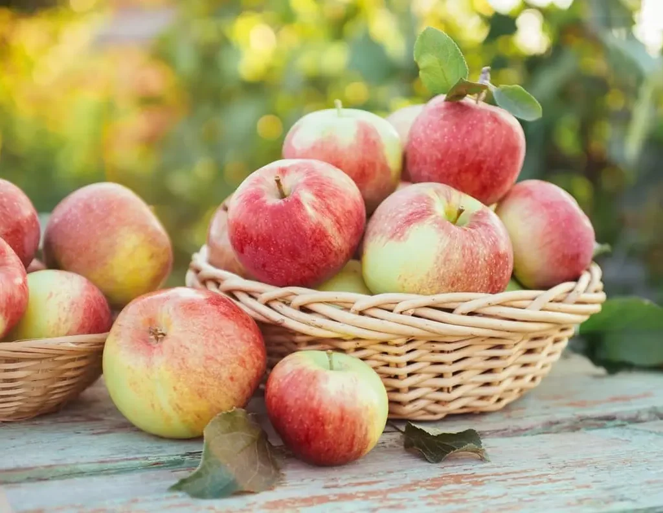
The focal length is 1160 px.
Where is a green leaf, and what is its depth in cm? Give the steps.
Position in the image: (232, 458)
Opposite edges: (190, 495), (263, 431)
Size in pixels = √((263 − 190)² + (495 − 431)²) = 97 px
Real size ≈ 4.6 cm
Depth = focal length × real size / size in pixels = 1160 × 4.6 / 97 = 55.0 cm
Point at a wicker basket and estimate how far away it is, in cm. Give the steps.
Position in the image: (421, 335)
Opposite edges: (186, 282), (561, 352)
Size in pixels = √((561 − 186)² + (352 − 282)²) = 381 px
Real size ≈ 20.4 cm
Depth = focal length × real size / size in pixels = 1160 × 20.4 / 381 = 62.1 cm
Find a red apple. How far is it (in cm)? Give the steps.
Position in the image: (182, 359)
Opposite edges: (106, 385), (261, 334)
Size in pixels = √((261 − 106)² + (385 − 334)²) = 163 px
Real size ≈ 8.3 cm
Depth = focal length × real size / size in pixels = 1160 × 8.3 / 163 = 59.1 cm
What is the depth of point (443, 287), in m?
0.615
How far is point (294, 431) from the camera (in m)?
0.567
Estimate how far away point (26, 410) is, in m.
0.624
